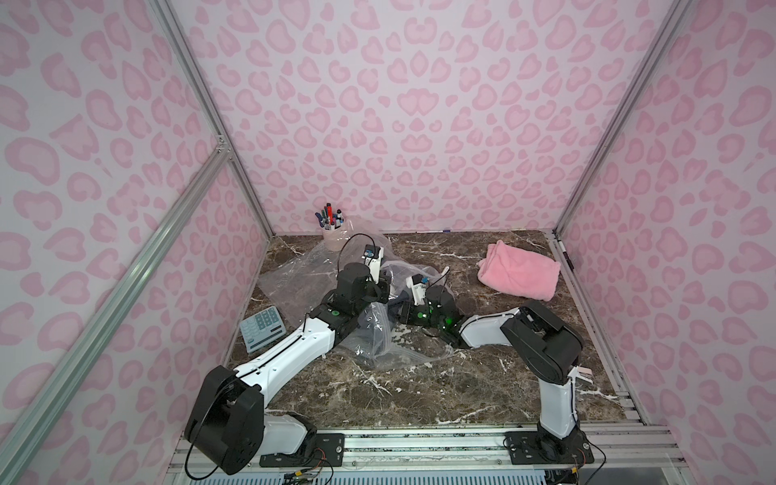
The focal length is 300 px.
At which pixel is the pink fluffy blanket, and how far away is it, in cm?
(511, 270), 106.2 cm
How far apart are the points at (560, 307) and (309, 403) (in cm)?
84.0
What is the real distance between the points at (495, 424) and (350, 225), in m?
0.83
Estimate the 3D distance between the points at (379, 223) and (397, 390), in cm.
65.6
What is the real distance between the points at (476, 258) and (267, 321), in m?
0.76
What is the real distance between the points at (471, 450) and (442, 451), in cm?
7.5
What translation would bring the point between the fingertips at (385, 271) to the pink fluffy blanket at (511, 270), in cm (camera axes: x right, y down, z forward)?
43.4, 0.6, 22.1
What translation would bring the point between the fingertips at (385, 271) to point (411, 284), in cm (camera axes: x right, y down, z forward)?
7.3, 3.9, 3.8
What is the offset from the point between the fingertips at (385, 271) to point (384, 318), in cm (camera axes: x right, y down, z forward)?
0.1, 12.0, -4.5
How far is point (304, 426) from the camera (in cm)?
64.7
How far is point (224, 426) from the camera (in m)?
0.44
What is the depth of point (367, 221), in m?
1.22
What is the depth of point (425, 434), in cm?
78.0
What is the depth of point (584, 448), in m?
0.74
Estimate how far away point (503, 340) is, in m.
0.60
